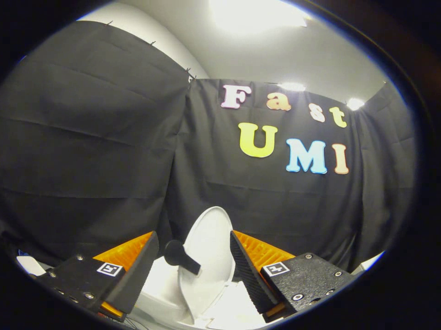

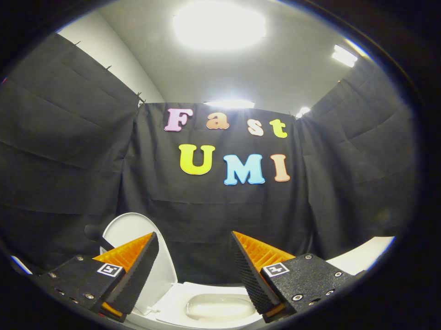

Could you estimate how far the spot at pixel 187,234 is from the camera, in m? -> Approx. 1.030 metres
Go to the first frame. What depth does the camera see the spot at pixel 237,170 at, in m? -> Approx. 1.142 metres
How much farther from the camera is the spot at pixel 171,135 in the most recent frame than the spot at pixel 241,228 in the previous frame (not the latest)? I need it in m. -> 0.363 metres
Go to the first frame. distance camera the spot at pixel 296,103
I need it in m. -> Approx. 1.284 metres
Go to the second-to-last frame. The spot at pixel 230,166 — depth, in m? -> Approx. 1.149 metres
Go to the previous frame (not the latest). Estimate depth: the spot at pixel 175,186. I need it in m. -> Approx. 1.058 metres
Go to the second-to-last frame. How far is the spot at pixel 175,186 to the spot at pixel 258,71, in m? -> Approx. 3.312 metres
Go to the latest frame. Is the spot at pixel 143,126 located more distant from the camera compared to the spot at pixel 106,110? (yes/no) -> Yes
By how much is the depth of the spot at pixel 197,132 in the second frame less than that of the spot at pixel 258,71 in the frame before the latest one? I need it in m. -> 1.248 metres
